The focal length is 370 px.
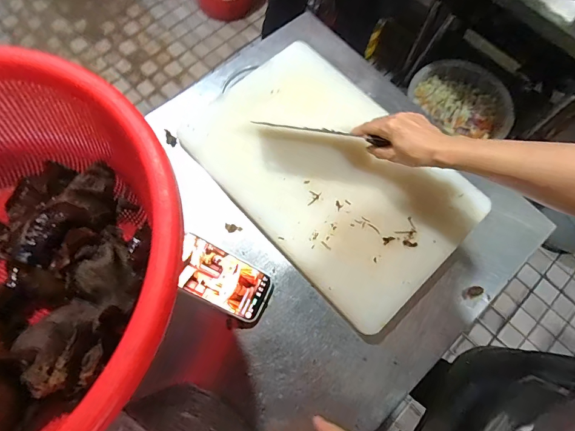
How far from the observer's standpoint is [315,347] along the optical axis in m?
0.535

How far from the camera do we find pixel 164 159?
1.094ft

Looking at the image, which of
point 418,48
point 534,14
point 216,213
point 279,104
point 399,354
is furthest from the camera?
point 418,48

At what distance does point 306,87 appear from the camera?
655mm

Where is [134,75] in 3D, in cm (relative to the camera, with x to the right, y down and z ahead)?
(-63.9, -58.5, 152.7)

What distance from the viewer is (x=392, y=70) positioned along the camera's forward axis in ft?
5.567

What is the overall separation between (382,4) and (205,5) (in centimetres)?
74.0

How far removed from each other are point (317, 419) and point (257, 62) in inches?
22.98

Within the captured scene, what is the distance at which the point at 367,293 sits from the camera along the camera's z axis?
21.07 inches

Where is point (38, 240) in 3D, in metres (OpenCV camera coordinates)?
(-0.263, 0.027, 0.386)

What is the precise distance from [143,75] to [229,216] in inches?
49.78

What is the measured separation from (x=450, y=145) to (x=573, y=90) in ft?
3.284

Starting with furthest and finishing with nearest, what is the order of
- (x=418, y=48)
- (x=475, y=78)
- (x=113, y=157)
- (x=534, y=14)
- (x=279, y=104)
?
(x=418, y=48)
(x=475, y=78)
(x=534, y=14)
(x=279, y=104)
(x=113, y=157)

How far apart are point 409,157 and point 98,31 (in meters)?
1.673

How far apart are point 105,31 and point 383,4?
3.799ft

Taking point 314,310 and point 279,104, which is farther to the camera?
point 279,104

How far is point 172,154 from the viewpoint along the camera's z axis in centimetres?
61.2

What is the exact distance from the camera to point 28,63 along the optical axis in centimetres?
36.2

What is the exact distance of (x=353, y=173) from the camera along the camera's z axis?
59.7 centimetres

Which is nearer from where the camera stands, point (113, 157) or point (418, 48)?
point (113, 157)

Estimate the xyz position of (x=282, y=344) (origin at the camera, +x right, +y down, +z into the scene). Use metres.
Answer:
(-0.007, 0.186, 0.534)

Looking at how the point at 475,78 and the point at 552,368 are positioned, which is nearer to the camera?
the point at 552,368

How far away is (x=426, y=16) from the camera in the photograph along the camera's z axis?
1395 millimetres
